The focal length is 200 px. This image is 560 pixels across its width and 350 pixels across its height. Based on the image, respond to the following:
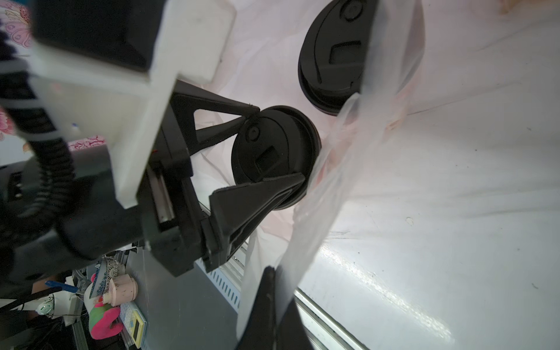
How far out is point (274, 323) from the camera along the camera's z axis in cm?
6.4

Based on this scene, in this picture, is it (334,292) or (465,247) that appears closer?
(465,247)

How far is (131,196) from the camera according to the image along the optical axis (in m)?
0.09

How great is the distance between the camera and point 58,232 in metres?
0.08

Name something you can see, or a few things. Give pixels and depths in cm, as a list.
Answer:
- black-lidded milk tea cup [274,154]: 16.1 cm

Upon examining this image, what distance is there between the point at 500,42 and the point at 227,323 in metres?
0.60

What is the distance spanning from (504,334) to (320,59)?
0.32 meters

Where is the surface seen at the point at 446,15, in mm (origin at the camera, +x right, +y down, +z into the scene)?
(222, -181, 250)

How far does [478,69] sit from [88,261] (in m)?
0.39

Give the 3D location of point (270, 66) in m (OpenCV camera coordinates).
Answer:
(-0.005, -0.196, 0.405)

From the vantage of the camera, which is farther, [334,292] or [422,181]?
[334,292]

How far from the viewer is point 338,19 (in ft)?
0.46

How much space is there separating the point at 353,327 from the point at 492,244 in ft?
0.65

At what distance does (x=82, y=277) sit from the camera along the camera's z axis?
757 mm

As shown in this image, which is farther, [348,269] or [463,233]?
[348,269]

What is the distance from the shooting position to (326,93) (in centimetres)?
14.4

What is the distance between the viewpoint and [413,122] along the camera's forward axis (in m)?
0.26

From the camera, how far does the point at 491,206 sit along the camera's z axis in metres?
0.21
